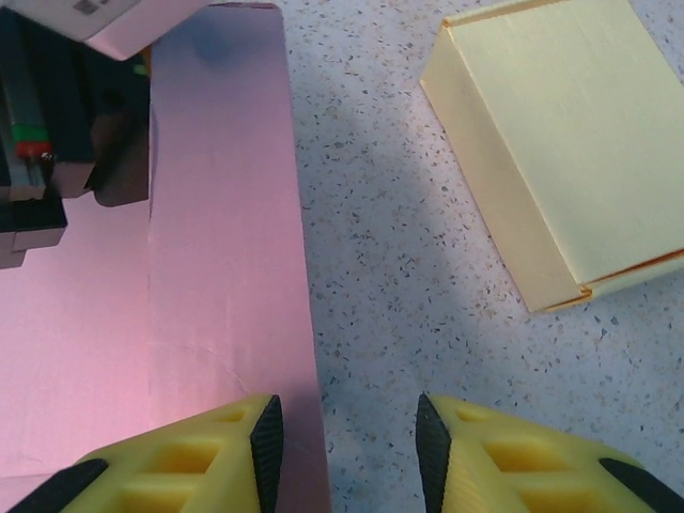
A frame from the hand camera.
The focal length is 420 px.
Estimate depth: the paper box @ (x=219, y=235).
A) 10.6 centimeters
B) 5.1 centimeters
A)
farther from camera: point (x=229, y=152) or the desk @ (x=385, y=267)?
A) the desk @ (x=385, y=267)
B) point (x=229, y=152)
A)
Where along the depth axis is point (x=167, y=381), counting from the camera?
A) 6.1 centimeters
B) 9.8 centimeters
B)
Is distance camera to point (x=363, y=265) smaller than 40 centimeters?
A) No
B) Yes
B)
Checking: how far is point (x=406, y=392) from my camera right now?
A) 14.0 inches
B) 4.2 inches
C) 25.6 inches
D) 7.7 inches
D)
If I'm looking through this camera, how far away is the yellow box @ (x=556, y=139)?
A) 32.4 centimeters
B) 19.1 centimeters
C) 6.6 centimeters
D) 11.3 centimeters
B)
